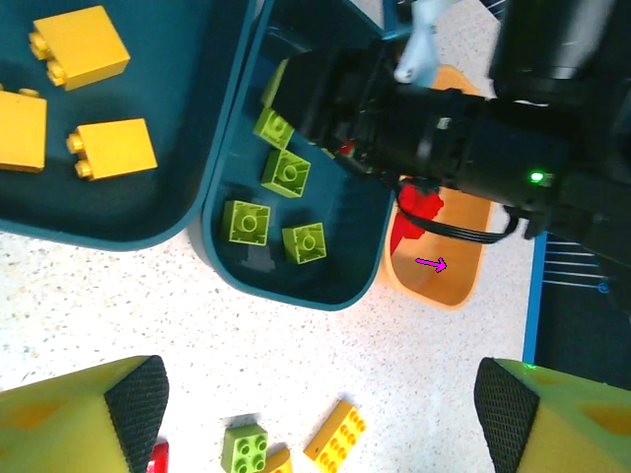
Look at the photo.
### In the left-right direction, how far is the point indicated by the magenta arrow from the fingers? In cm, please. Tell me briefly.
My estimate is 14.9 cm to the right.

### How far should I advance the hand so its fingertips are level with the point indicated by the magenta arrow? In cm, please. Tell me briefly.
The point indicated by the magenta arrow is 33.5 cm ahead.

